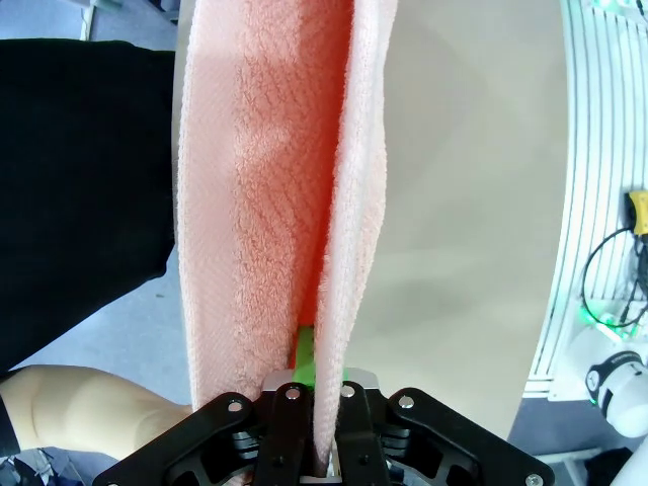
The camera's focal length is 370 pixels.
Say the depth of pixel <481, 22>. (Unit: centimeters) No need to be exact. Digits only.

41

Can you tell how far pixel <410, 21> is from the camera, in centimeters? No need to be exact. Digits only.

43

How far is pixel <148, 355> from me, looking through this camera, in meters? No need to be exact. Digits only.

1.80

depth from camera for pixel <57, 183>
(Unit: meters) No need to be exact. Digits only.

0.35

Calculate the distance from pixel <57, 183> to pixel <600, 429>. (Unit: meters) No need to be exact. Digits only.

2.53

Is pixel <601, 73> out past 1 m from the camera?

nope

